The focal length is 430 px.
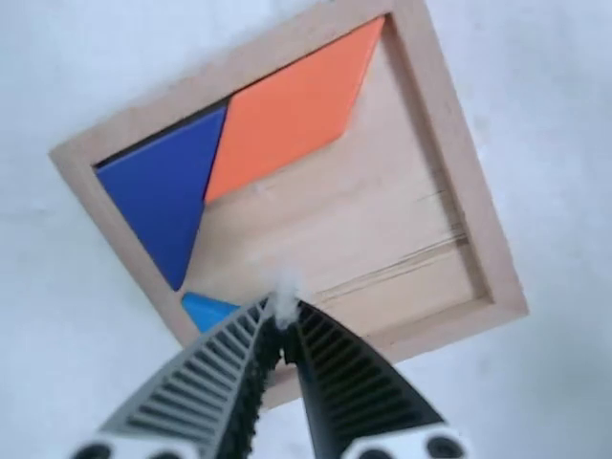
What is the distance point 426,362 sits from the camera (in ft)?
0.553

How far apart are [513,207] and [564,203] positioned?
0.016m

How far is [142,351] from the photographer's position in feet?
0.548

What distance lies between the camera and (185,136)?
125 mm

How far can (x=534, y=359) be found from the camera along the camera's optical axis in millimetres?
167

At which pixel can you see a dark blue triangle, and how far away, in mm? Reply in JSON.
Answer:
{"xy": [163, 191], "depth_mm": 132}

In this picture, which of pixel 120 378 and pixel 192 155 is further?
pixel 120 378

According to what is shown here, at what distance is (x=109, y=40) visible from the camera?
4.74 inches

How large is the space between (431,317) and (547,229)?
0.158 ft

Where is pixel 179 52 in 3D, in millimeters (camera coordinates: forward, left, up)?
(121, 32, 48)

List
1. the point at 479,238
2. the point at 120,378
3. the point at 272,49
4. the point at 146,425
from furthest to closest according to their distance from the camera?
the point at 120,378 > the point at 479,238 > the point at 272,49 > the point at 146,425

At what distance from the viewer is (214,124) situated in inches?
4.85

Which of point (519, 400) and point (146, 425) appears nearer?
point (146, 425)

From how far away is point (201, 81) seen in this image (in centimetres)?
12.0

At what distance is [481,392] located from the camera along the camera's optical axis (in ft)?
0.574

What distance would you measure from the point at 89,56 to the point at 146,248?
59 mm

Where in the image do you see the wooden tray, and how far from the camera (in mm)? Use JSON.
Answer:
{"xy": [461, 181], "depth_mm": 134}

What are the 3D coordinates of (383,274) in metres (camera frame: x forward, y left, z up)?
(0.150, -0.030, -0.017)

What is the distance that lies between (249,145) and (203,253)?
43 millimetres

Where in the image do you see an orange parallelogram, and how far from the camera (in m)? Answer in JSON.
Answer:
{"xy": [292, 109], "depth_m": 0.121}
